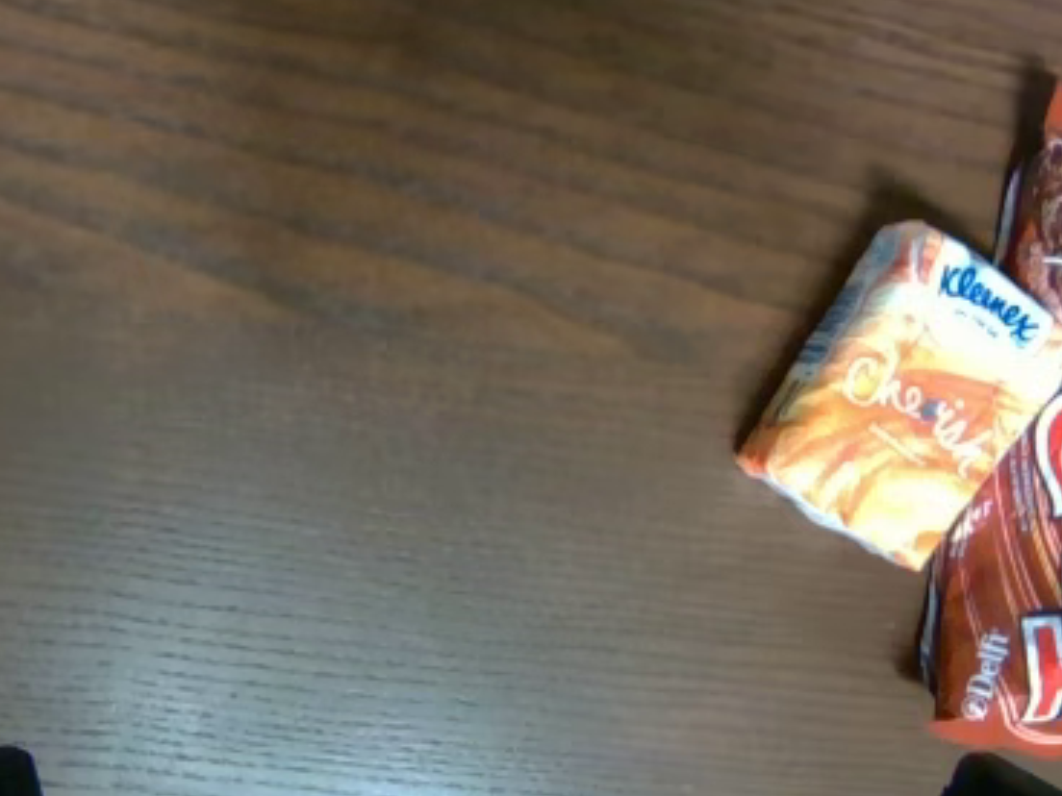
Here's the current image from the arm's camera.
Which way should the camera pan to push the orange snack packet located at x=930, y=361 further from the centre of the view, right or left?
Options: left | right
left
If you read the image row by row starting at the bottom edge, which of the orange snack packet located at x=930, y=361 or the red snack packet located at x=1020, y=578 comes up first?
Options: the red snack packet | the orange snack packet
the red snack packet
To push the orange snack packet located at x=930, y=361 out of the shot without it ever being centred, should the camera turn right or left?
Options: left | right
left
Which half of the photo, right or left, would you crop off to get rid of the red snack packet located at x=1020, y=578?
Options: right | left
right
